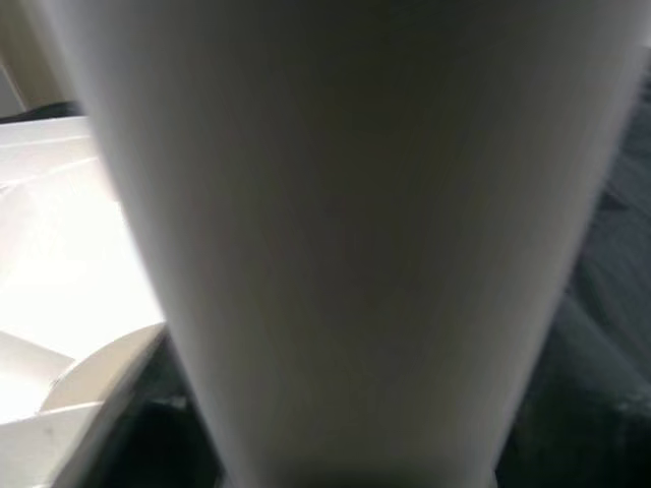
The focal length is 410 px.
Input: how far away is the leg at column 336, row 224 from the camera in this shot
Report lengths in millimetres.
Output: 50 mm.
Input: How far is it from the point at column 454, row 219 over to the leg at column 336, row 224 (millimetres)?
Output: 14 mm.
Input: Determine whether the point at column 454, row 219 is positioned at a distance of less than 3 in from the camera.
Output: Yep.
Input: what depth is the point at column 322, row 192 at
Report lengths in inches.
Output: 1.9 in.
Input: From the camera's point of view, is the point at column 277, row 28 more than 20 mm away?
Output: Yep.
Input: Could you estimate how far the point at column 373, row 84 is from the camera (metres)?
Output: 0.042 m.
